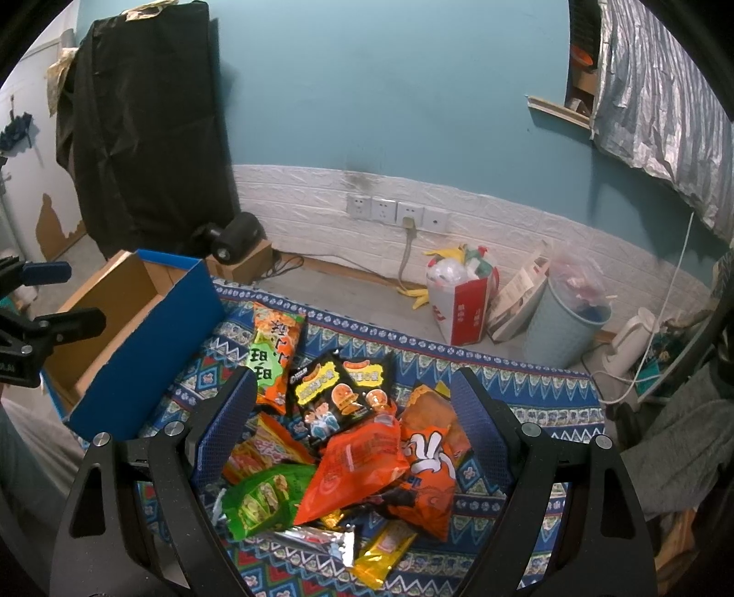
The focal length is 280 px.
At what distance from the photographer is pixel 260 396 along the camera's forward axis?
315 millimetres

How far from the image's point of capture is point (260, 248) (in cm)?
108.5

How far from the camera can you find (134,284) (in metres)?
0.44

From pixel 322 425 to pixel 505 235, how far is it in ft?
2.50

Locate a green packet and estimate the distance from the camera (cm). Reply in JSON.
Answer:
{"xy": [262, 501], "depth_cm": 19.4}

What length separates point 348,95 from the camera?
0.68 metres

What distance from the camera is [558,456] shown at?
0.06 meters

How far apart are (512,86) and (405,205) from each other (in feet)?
1.65

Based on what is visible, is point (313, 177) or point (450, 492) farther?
point (313, 177)

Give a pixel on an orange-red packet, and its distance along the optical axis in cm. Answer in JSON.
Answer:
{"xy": [363, 464], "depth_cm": 18.9}

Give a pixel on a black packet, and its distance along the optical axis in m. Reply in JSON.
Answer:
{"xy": [342, 395], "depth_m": 0.303}

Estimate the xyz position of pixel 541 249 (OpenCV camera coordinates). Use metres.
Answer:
(0.562, -0.145, 0.715)

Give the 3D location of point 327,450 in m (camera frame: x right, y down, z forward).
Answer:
(-0.027, 0.146, 0.242)

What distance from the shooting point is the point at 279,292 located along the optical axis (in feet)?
3.45

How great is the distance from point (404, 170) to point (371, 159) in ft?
0.36

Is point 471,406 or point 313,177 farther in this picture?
point 313,177

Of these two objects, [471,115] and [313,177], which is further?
[313,177]

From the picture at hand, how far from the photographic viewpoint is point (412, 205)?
84.1cm

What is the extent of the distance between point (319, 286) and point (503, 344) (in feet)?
2.30

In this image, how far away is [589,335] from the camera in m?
0.58
